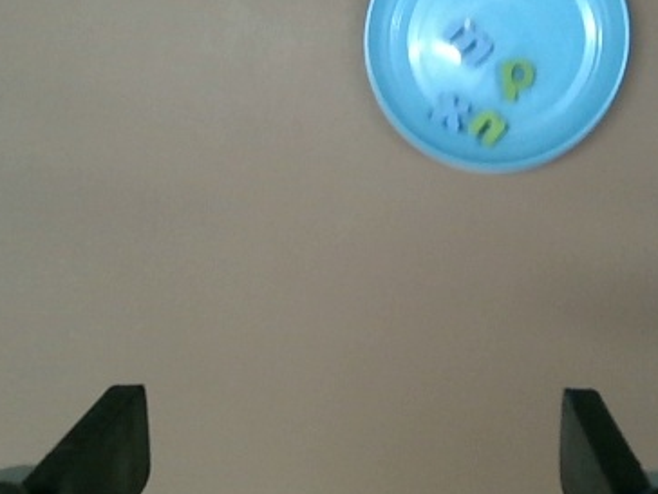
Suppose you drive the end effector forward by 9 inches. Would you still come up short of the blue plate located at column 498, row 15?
Yes
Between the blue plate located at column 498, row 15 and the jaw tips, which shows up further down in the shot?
The jaw tips
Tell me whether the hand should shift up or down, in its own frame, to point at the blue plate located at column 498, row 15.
up
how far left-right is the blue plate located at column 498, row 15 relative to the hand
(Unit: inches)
right: 3.4
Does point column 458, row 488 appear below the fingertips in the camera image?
Yes
